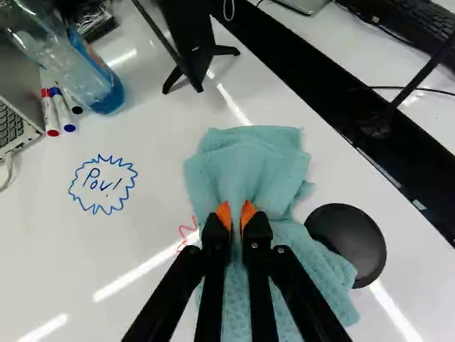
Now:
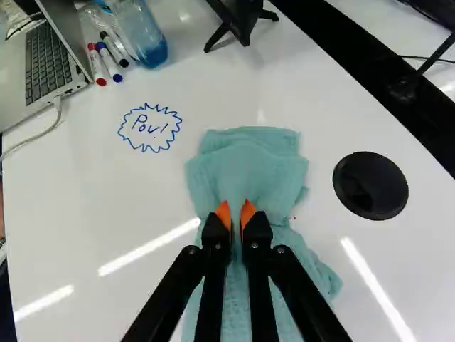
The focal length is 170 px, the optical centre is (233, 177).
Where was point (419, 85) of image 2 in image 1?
[393, 119]
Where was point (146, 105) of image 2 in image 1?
[99, 156]
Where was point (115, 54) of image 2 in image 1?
[68, 101]
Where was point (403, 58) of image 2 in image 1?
[374, 89]
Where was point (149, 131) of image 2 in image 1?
[101, 188]
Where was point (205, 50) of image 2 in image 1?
[164, 92]
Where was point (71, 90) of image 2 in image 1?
[22, 144]
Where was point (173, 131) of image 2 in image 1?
[127, 187]
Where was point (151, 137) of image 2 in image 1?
[103, 196]
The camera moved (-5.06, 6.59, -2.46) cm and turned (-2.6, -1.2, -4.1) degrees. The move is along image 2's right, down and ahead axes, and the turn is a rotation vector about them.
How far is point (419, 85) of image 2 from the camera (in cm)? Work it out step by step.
Match in image 1: (393, 119)
Lens distortion: too large to triangulate
Depth by eye ≈ 24.9 cm
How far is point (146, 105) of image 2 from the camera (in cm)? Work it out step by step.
Match in image 1: (99, 156)
Lens distortion: small
Without the rotation = (99, 156) rotated by (2.6, 1.2, 4.1) degrees = (106, 139)
Shift in x = 106 - 146 = -40 px
Pixels from centre = 106 - 233 = -127 px
Depth = (focal length · move right - pixels from centre · move ahead) / shift = (170 · (-5.06) - (-127) · (-2.46)) / (-40) = (-860.2 - 312.42) / (-40) = -1172.62 / (-40) = 29.3 cm
